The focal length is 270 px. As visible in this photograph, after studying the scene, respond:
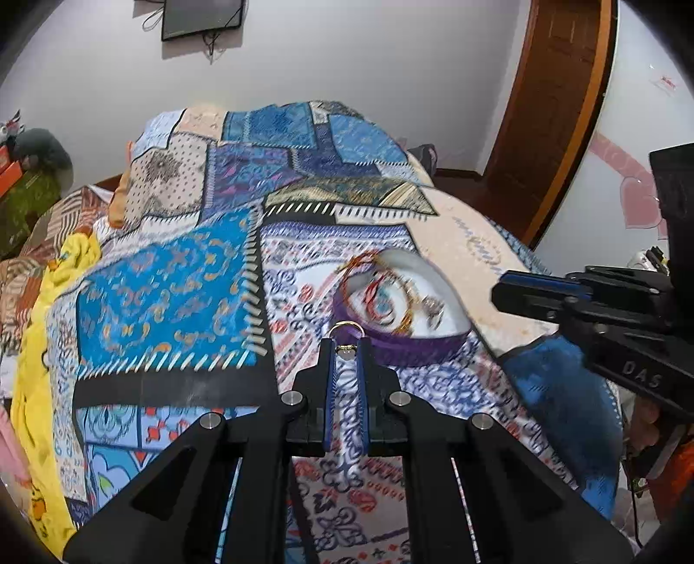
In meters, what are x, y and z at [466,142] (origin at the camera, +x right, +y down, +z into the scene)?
(0.957, -1.104, 1.781)

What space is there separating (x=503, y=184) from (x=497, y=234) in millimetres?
1845

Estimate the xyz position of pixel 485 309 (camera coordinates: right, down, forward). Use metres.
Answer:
(0.134, 0.029, 0.235)

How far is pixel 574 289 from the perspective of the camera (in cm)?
10.2

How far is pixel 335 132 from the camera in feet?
2.192

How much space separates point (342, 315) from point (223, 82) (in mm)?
1436

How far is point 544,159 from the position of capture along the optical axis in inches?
51.05

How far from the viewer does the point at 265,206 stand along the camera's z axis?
28.7 cm

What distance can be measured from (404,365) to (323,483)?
0.098 metres

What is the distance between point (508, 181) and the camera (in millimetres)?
1690

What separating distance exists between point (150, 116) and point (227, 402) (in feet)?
5.002

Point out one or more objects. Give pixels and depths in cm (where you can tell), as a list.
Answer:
- purple heart-shaped tin (416,344): 16.4 cm
- small gold ring (345,330)
- wooden door (559,100)
- yellow cloth (47,295)

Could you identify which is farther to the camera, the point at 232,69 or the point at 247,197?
the point at 232,69

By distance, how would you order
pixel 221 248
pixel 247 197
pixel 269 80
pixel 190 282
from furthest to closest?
1. pixel 269 80
2. pixel 247 197
3. pixel 221 248
4. pixel 190 282

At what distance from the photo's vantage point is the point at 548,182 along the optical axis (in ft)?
4.301

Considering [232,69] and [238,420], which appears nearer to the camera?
[238,420]

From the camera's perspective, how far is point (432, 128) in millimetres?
1612

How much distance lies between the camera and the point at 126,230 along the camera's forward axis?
1.290 feet
